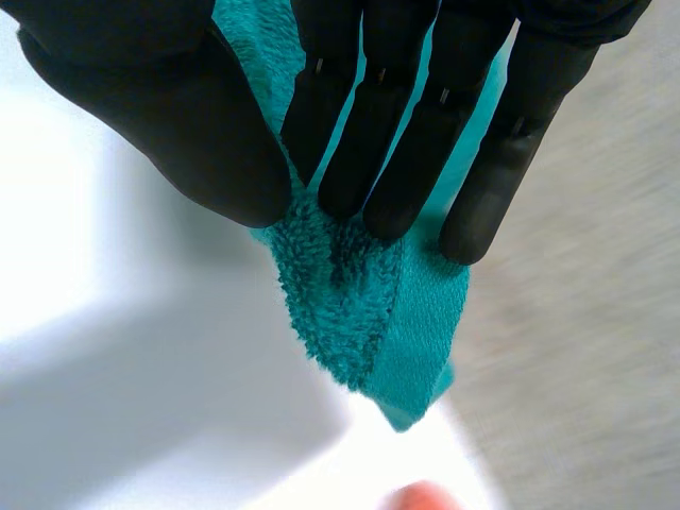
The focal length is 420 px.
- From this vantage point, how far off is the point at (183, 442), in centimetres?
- Maybe 24.6 cm.
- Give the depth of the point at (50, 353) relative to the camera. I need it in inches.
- The depth is 8.4 in.
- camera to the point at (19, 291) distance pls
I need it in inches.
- Depth: 8.5 in.
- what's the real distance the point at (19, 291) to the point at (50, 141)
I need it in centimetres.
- It's about 12.1 cm.
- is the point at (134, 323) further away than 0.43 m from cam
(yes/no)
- no
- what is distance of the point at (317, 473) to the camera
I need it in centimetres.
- That's 32.6 cm.
